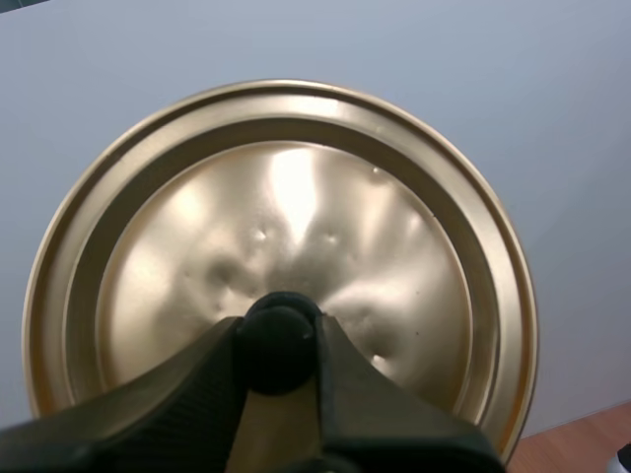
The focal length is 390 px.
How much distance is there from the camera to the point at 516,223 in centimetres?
51.9

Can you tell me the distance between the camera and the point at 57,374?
0.461 ft

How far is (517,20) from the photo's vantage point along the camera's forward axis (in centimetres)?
43.8

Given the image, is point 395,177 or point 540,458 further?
point 540,458

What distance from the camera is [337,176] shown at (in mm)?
155

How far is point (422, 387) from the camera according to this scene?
0.475 feet

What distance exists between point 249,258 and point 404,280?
62 mm

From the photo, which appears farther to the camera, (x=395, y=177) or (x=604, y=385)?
(x=604, y=385)

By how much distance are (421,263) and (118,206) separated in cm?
12.1

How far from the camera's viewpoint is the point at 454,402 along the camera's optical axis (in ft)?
0.47

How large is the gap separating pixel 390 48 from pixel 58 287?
404 millimetres

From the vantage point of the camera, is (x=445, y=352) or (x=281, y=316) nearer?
(x=281, y=316)

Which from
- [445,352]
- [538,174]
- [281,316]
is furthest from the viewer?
[538,174]

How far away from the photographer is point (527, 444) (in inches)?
24.87

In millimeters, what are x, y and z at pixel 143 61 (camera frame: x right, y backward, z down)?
(-187, -396, -182)

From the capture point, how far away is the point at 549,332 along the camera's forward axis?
0.59 m

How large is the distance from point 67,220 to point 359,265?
0.371ft

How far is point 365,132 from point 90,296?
125mm

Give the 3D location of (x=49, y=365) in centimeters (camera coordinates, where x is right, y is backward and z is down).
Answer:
(-10.1, -14.0, 4.8)

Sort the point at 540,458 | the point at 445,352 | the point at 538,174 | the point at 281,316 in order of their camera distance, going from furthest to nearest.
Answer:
the point at 540,458 → the point at 538,174 → the point at 445,352 → the point at 281,316

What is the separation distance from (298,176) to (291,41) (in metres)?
0.32

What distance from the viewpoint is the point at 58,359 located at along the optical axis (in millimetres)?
141

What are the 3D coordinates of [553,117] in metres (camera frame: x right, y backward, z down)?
(0.292, -0.481, -0.150)
